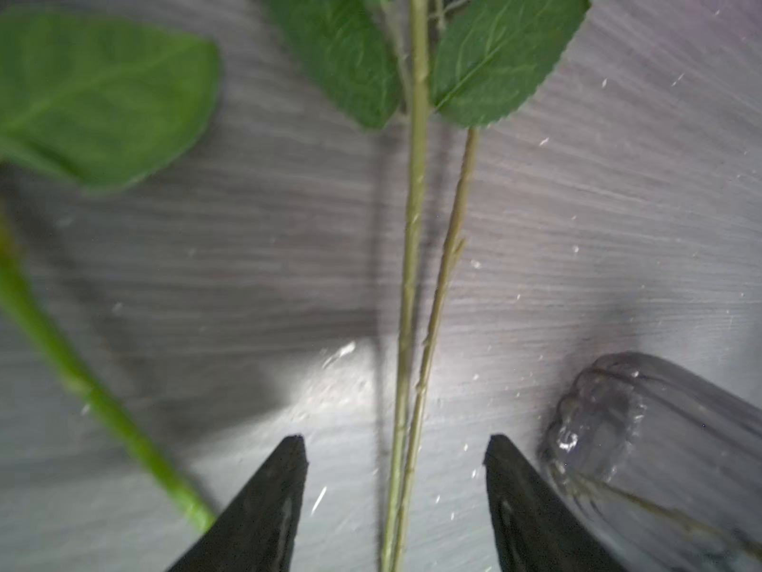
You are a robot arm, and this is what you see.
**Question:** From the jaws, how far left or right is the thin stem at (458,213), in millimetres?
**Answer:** Looks like 27 millimetres to the right.

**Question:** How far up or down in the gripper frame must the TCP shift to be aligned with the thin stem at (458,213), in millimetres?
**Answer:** It's 52 millimetres up.

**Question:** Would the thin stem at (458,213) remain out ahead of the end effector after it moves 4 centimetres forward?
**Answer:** yes

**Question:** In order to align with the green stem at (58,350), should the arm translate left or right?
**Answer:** My answer: left.

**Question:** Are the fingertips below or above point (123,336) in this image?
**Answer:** In the image, the fingertips are below point (123,336).

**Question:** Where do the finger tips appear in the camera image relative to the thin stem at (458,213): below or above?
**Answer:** In the camera image, the finger tips are below the thin stem at (458,213).

